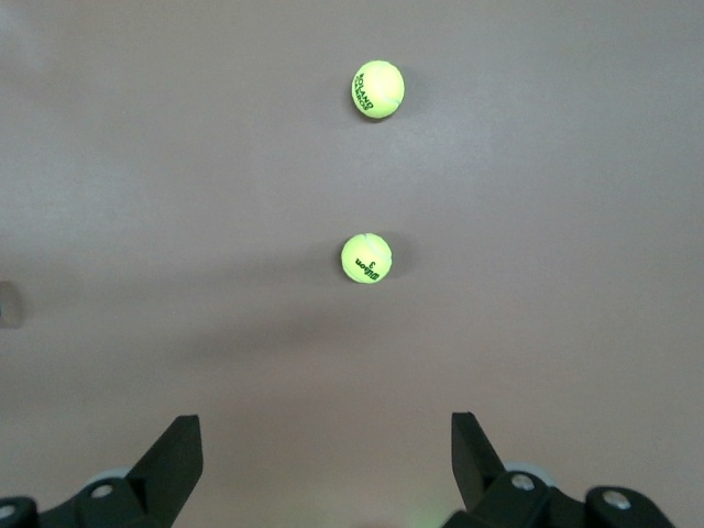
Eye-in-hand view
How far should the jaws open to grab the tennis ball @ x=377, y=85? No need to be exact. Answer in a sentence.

Edge to edge, the tennis ball @ x=377, y=85 spans 65mm.

